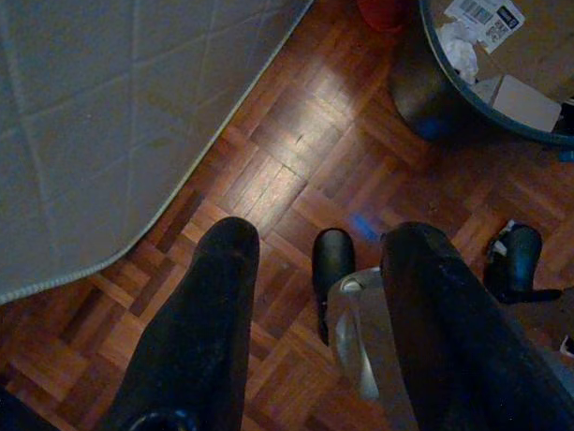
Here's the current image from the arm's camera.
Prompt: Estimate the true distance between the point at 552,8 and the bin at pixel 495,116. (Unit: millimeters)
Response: The distance of the point at 552,8 from the bin at pixel 495,116 is about 172 millimeters.

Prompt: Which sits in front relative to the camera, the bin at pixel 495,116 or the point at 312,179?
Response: Comparing the bin at pixel 495,116 and the point at 312,179, the smaller distance from the camera belongs to the bin at pixel 495,116.

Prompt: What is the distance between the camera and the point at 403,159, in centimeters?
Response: The range from the camera to the point at 403,159 is 64.6 centimeters.

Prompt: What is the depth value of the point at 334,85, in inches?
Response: Relative to the camera, the point at 334,85 sits at a depth of 25.4 inches.

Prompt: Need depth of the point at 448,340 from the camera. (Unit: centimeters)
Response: Along the camera's viewing axis, the point at 448,340 is 6.3 centimeters out.

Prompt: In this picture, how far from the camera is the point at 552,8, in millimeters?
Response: The point at 552,8 appears at a camera distance of 434 millimeters.

